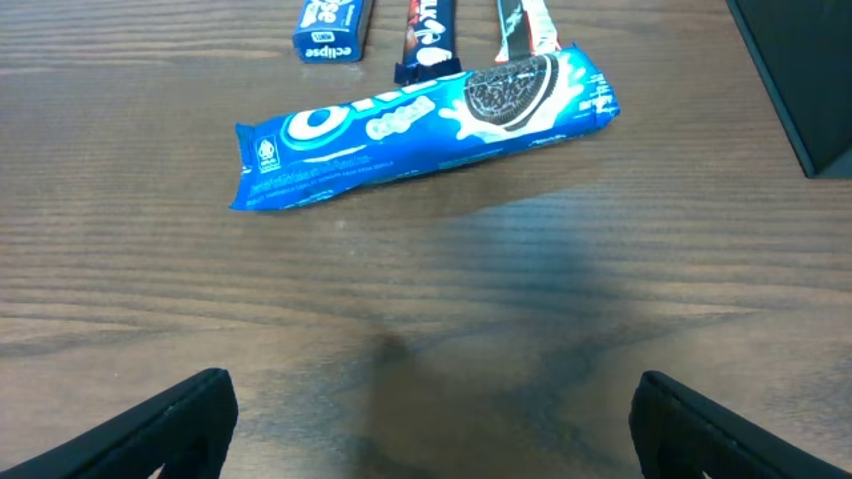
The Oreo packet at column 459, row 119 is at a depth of 19.3 centimeters.
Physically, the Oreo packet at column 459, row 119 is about 17.0 centimeters in length.
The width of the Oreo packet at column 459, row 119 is 4.0 centimeters.
